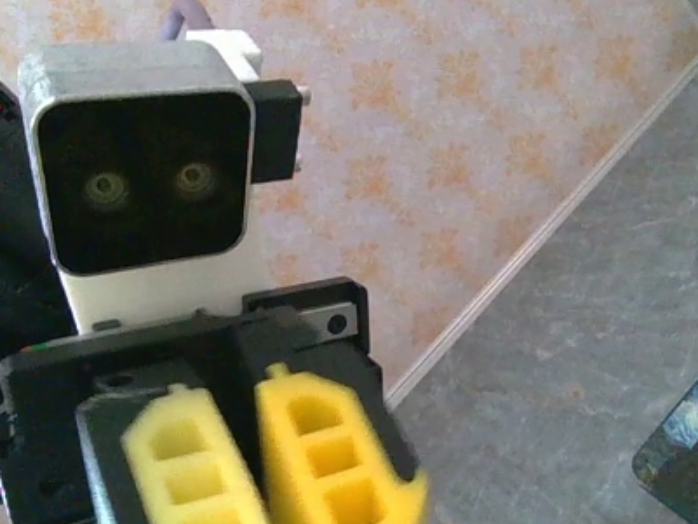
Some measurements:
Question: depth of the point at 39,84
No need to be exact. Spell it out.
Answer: one hundred twenty-seven millimetres

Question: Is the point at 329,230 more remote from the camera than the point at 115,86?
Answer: yes

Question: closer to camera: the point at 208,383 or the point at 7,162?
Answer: the point at 208,383

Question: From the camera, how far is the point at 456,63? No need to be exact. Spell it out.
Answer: seven hundred twenty-six millimetres

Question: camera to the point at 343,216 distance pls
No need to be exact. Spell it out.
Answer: seven hundred forty-one millimetres

